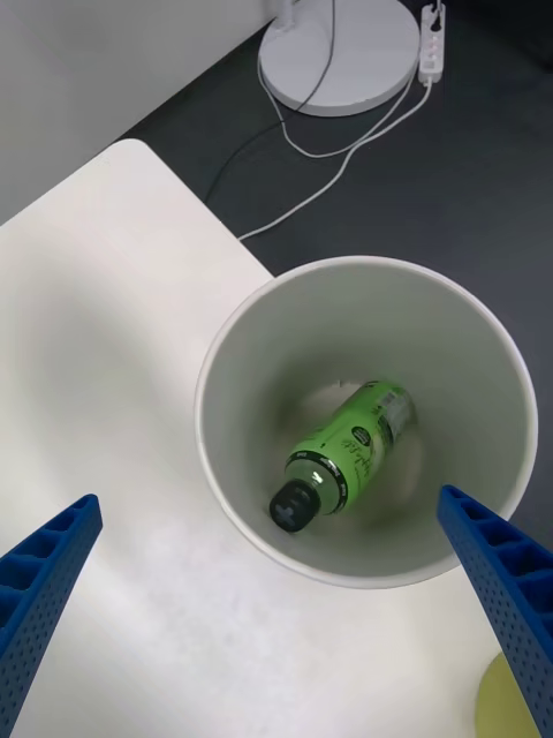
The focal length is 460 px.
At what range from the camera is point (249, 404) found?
387 millimetres

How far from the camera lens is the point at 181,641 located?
46.2cm

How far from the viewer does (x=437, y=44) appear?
156.1 cm

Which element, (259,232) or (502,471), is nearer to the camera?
(502,471)

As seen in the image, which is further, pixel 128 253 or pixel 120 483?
pixel 128 253

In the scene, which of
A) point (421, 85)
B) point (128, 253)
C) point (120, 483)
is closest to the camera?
point (120, 483)

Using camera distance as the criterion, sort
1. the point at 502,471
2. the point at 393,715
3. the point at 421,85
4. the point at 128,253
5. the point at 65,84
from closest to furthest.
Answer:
the point at 502,471 < the point at 393,715 < the point at 128,253 < the point at 65,84 < the point at 421,85

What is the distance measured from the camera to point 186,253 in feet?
1.975

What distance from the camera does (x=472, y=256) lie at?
1.332m

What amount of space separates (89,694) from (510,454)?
1.544ft

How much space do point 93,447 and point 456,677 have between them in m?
0.449

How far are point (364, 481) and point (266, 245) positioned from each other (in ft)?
3.929

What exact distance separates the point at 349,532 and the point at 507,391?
8.09 inches

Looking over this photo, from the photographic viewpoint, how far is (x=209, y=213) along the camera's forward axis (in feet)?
2.020

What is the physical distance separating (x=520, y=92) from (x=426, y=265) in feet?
2.423

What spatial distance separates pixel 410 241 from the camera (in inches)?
54.13

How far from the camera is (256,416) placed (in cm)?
40.9

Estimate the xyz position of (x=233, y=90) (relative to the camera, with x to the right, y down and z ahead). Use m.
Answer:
(-0.144, -1.055, 1.679)

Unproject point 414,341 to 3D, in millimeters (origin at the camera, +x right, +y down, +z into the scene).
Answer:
(116, -25, 369)

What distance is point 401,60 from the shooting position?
1542 mm

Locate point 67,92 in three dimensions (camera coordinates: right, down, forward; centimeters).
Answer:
(-64.2, -87.9, 140.5)

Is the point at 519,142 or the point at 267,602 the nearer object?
the point at 267,602

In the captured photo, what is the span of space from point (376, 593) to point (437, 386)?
22.3 cm
